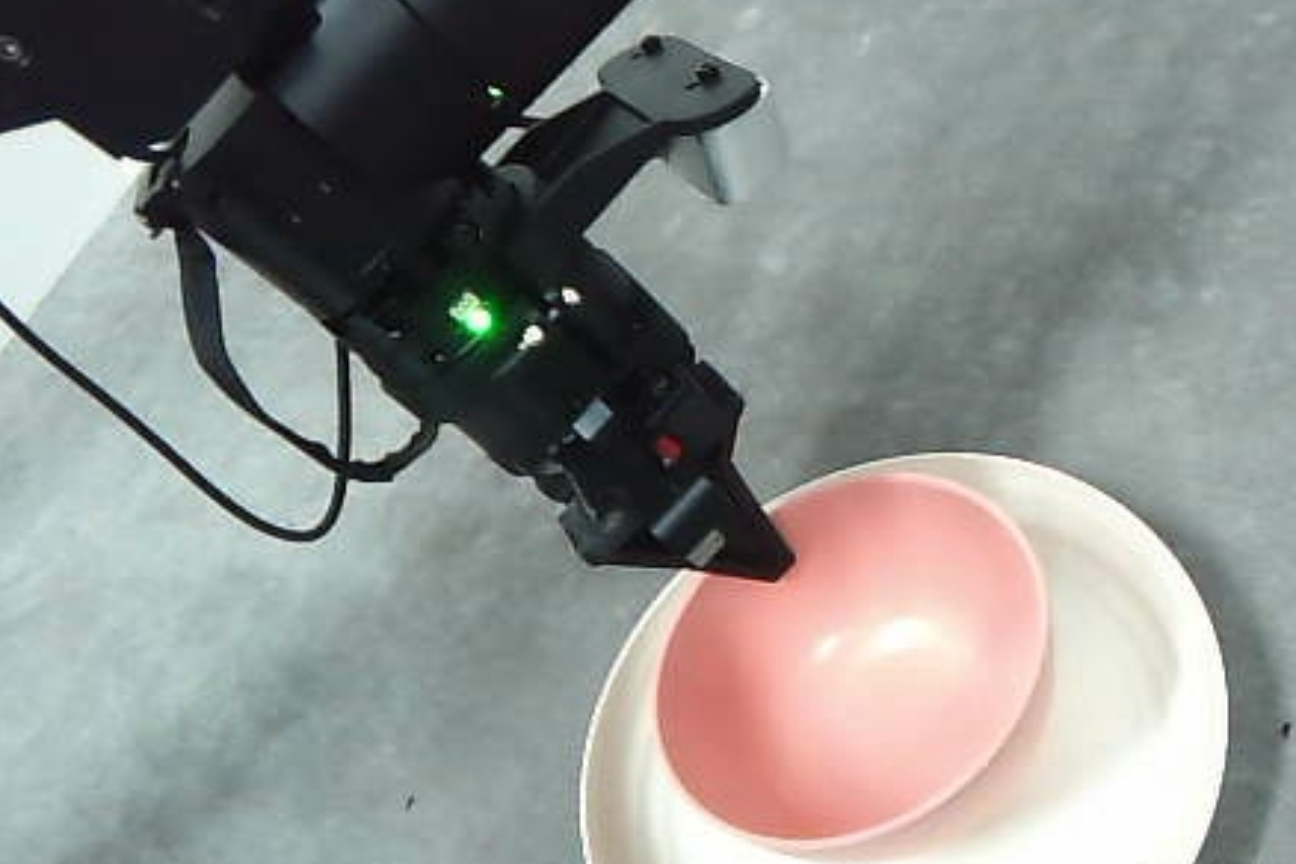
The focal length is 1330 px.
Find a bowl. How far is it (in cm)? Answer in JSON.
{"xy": [844, 690], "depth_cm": 43.4}
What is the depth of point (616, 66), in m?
0.326
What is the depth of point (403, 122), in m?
0.286
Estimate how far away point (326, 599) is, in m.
0.580
